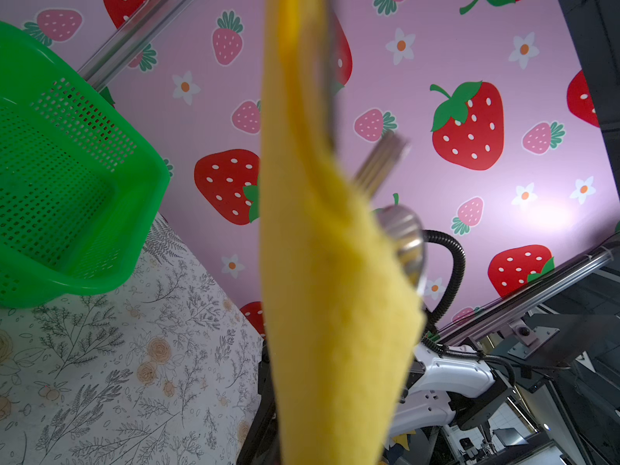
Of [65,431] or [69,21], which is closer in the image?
[65,431]

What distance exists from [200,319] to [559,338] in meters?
0.83

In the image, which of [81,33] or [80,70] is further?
[80,70]

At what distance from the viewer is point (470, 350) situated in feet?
1.39

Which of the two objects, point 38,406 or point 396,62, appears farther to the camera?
point 396,62

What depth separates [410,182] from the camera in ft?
2.08

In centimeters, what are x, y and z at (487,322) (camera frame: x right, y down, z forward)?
(49.4, 23.6, 69.3)

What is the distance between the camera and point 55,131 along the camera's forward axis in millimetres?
459

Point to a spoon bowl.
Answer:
(403, 237)

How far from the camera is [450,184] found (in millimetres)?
631

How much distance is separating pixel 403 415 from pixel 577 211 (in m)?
0.66

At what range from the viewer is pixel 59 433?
25.5 cm

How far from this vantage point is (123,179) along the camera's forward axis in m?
0.52

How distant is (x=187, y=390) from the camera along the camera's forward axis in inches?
15.85

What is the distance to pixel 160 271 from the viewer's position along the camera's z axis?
0.50 meters

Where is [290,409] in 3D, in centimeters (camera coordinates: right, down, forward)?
(-0.8, 6.9, 10.5)

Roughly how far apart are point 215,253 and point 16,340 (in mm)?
427

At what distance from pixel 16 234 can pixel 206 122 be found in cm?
39.3
